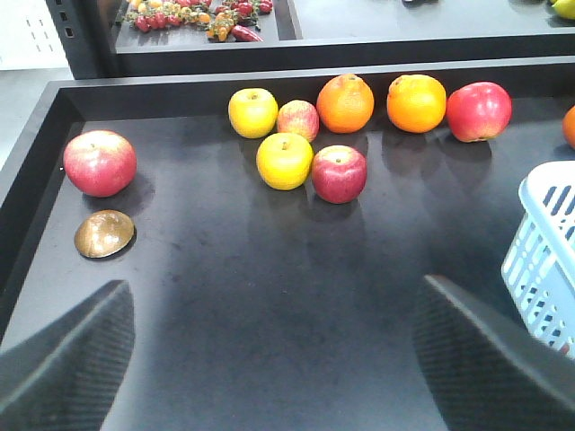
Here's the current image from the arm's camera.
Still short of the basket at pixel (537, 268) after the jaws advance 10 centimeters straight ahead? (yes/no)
yes

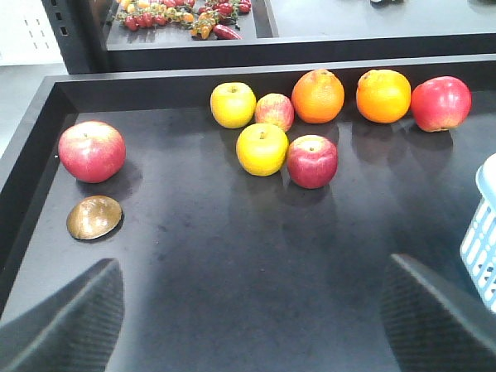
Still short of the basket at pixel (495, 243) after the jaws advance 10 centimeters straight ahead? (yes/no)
yes

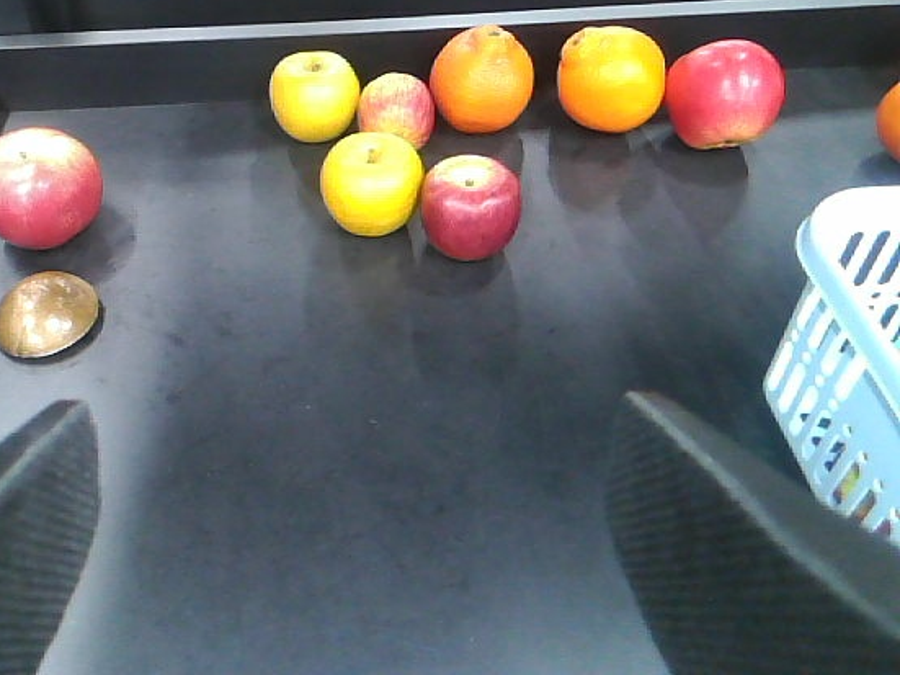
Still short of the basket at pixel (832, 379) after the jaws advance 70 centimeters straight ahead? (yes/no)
no

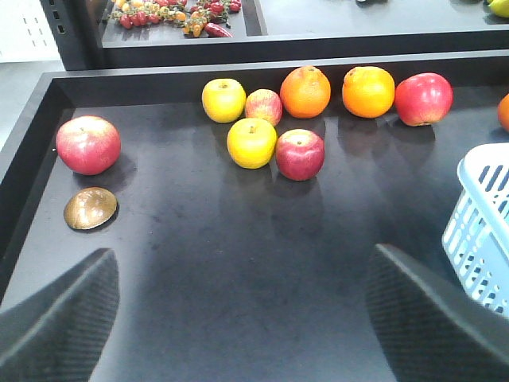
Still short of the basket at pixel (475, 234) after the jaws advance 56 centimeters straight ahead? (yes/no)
no

